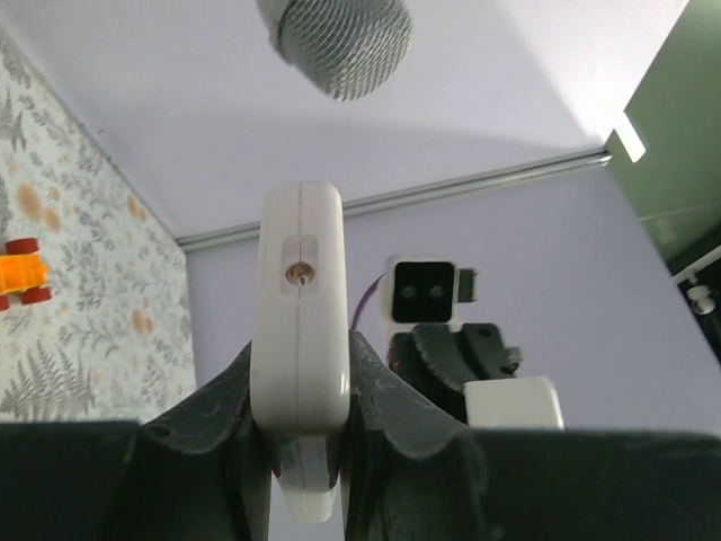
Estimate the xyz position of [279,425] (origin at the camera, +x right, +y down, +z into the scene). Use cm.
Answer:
(-1.4, 2.7, 8.5)

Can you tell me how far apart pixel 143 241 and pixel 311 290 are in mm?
787

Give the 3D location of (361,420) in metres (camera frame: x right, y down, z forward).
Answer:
(0.000, 0.026, 0.084)

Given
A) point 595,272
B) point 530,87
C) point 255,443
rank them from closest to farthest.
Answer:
point 255,443, point 530,87, point 595,272

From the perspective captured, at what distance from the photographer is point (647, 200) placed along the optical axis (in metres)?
2.049

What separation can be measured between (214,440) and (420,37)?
0.752 metres

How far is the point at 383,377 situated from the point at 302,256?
0.102 ft

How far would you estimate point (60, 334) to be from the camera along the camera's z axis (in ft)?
1.617

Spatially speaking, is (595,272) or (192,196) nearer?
(192,196)

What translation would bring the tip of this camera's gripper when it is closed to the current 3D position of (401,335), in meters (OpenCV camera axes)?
(0.039, 0.018, 0.142)

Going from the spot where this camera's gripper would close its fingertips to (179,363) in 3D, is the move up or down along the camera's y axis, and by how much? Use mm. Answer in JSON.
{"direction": "down", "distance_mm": 146}

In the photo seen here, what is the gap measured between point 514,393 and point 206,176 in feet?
2.617

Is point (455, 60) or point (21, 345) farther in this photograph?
point (455, 60)

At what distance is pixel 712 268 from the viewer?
2360 millimetres

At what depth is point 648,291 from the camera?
96.4 cm

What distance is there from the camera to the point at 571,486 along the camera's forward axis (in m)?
0.033

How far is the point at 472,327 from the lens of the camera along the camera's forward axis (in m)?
0.286

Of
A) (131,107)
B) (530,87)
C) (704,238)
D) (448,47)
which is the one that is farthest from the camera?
(704,238)

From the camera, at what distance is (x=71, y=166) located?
1.958 ft

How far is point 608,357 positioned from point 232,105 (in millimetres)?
791

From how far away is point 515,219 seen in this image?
3.428 feet

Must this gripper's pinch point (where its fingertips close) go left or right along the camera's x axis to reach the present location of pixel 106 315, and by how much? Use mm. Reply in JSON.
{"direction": "left", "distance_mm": 318}

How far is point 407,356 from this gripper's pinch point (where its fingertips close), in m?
0.140

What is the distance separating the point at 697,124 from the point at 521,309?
136.0cm

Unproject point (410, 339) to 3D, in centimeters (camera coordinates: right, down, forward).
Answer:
(2.8, 4.0, 28.0)

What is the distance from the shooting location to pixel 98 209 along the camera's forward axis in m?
0.649
